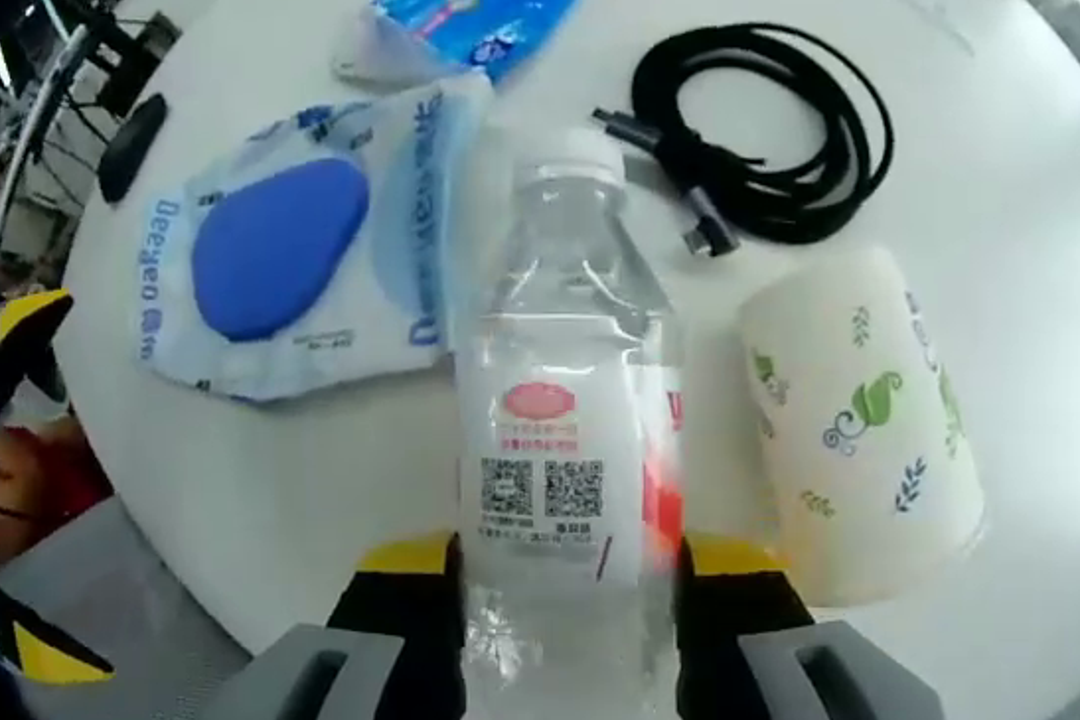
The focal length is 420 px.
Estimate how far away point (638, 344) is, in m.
0.084
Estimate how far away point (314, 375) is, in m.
0.126
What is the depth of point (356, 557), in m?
0.132
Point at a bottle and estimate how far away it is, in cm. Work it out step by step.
Position in the image: (569, 342)
Edges: (464, 444), (678, 444)
Span in pixels = 678 − 464 = 214 px
Real span ≈ 4.5 cm
Distance = focal length × real span / span in pixels = 420 × 4.5 / 214 = 8.8 cm
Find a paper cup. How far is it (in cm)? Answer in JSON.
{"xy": [863, 436], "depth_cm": 7.3}
